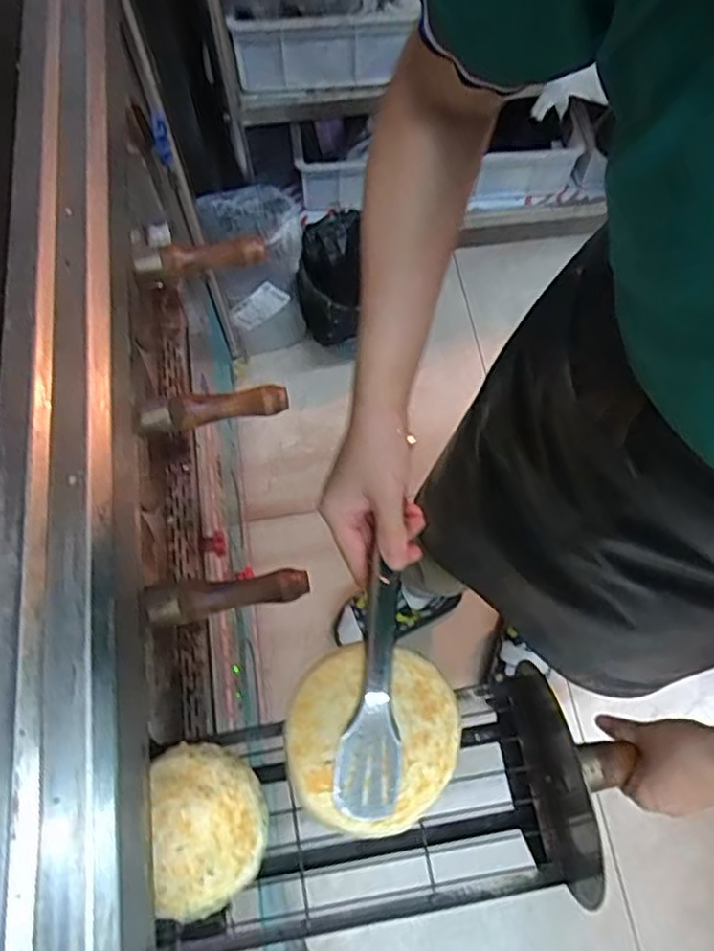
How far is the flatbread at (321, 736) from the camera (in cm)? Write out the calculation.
Opposite edges: (361, 644), (361, 838)
Physical size ≈ 12.8 cm
Size in the image = 838 - 644 = 194 px
Focal length ≈ 670 px
Depth = focal length × physical size / size in the image = 670 × 12.8 / 194 = 44.2 cm
